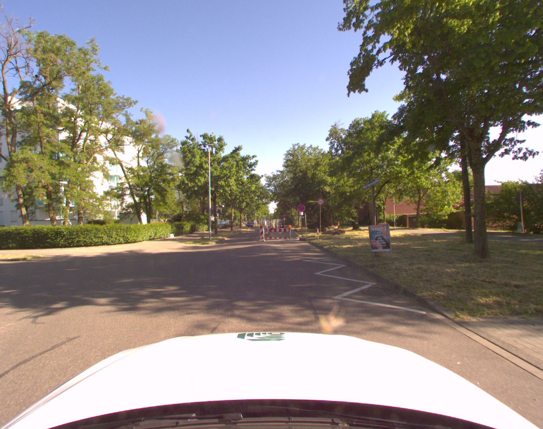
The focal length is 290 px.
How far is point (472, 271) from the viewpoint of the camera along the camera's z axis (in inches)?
279

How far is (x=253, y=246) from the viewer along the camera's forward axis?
18667 millimetres

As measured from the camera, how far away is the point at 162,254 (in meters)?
16.0

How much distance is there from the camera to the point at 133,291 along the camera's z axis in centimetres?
677

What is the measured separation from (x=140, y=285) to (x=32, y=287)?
335 centimetres

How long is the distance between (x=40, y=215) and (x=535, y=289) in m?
44.5

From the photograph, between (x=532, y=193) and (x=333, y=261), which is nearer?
(x=333, y=261)

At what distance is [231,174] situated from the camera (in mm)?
30184

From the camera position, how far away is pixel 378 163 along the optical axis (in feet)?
73.8

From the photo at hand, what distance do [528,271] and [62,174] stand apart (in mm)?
28494

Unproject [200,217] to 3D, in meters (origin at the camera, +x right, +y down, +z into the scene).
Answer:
(-11.90, 0.55, 47.37)

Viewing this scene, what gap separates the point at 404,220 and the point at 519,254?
40.4m

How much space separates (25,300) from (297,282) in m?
6.37

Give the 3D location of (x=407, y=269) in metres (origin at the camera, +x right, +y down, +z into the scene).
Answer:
(3.46, 1.40, 7.66)

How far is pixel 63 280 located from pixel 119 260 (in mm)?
5034

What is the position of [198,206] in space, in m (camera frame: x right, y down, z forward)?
(-12.65, -1.33, 49.51)

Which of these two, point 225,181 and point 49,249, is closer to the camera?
point 49,249

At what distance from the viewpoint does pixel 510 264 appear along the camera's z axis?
7603 mm

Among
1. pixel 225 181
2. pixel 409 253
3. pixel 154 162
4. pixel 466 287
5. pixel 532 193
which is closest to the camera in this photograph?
pixel 466 287

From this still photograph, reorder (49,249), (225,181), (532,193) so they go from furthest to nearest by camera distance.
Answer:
(225,181) > (532,193) > (49,249)

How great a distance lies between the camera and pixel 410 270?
24.6ft

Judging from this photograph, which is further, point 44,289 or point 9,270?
point 9,270

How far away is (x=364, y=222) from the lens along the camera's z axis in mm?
60106
